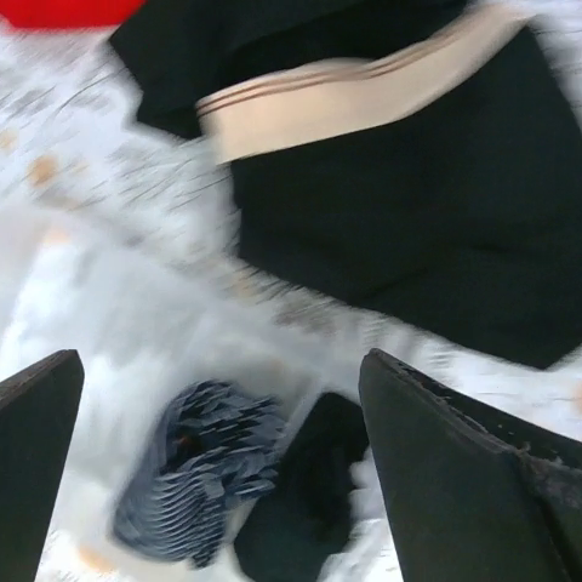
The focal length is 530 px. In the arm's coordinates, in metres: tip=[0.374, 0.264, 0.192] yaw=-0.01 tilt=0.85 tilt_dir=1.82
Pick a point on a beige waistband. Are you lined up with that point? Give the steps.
Beige waistband: pixel (324, 100)
Going straight down, the gripper lands at: (304, 307)
Gap right in the picture ≈ 0.018 m
Gap up in the picture ≈ 0.107 m
Picture right, in the arm's axes = (cos(yaw), sin(yaw)) = (cos(-0.01), sin(-0.01)) = (1.000, -0.010)
Picture up, in the arm's axes = (-sin(yaw), cos(yaw)) = (0.010, 1.000)
Move = gap right × picture right + gap up × picture up = 0.018 × (1.000, -0.010) + 0.107 × (0.010, 1.000) = (0.019, 0.107) m
Target = tip + move = (0.374, 0.264) + (0.019, 0.107) = (0.393, 0.371) m
Length of the move = √(0.019² + 0.107²) = 0.109 m
Lined up (within 0.02 m)? 0.109 ≥ 0.02, so no
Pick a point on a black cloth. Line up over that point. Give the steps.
Black cloth: pixel (296, 530)
Going straight down, the gripper lands at: (304, 307)
Gap right in the picture ≈ 0.006 m
Gap up in the picture ≈ -0.109 m
Picture right, in the arm's axes = (cos(yaw), sin(yaw)) = (cos(-0.01), sin(-0.01)) = (1.000, -0.010)
Picture up, in the arm's axes = (-sin(yaw), cos(yaw)) = (0.010, 1.000)
Move = gap right × picture right + gap up × picture up = 0.006 × (1.000, -0.010) + (-0.109) × (0.010, 1.000) = (0.005, -0.109) m
Target = tip + move = (0.374, 0.264) + (0.005, -0.109) = (0.379, 0.155) m
Length of the move = √(0.005² + (-0.109)²) = 0.109 m
Already lined up (within 0.02 m)? 0.109 ≥ 0.02, so no
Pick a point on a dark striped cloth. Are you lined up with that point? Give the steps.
Dark striped cloth: pixel (206, 469)
Going straight down, the gripper lands at: (304, 307)
Gap right in the picture ≈ -0.043 m
Gap up in the picture ≈ -0.083 m
Picture right, in the arm's axes = (cos(yaw), sin(yaw)) = (cos(-0.01), sin(-0.01)) = (1.000, -0.010)
Picture up, in the arm's axes = (-sin(yaw), cos(yaw)) = (0.010, 1.000)
Move = gap right × picture right + gap up × picture up = -0.043 × (1.000, -0.010) + (-0.083) × (0.010, 1.000) = (-0.044, -0.083) m
Target = tip + move = (0.374, 0.264) + (-0.044, -0.083) = (0.330, 0.181) m
Length of the move = √((-0.044)² + (-0.083)²) = 0.094 m
Lined up (within 0.02 m)? 0.094 ≥ 0.02, so no
